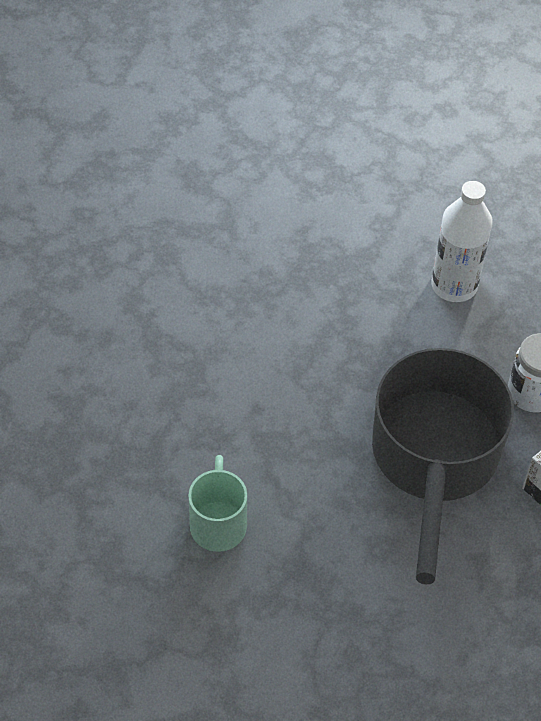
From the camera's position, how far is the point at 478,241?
6.368ft

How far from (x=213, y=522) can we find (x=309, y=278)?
44.6cm

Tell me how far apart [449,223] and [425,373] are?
198 mm

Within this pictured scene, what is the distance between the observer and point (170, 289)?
2046 mm

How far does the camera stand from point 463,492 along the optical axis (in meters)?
1.86

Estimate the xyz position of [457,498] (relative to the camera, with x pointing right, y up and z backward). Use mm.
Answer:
(234, -172, -1866)

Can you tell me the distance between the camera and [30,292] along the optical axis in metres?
2.04

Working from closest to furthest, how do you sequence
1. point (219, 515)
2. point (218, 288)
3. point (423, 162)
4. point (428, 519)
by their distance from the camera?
1. point (428, 519)
2. point (219, 515)
3. point (218, 288)
4. point (423, 162)

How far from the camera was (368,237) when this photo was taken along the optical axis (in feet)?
6.91

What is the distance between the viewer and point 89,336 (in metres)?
2.00

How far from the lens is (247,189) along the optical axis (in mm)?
2152

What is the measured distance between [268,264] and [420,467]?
0.42 metres

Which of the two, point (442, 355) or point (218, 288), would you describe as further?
point (218, 288)

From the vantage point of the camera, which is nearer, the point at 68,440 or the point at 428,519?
the point at 428,519

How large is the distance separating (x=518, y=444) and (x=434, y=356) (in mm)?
160

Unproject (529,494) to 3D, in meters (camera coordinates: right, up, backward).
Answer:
(0.325, -0.168, -1.873)

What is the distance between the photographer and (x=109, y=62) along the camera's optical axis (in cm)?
229.1

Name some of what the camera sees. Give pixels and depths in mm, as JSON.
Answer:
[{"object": "mug", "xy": [218, 509], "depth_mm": 1848}]
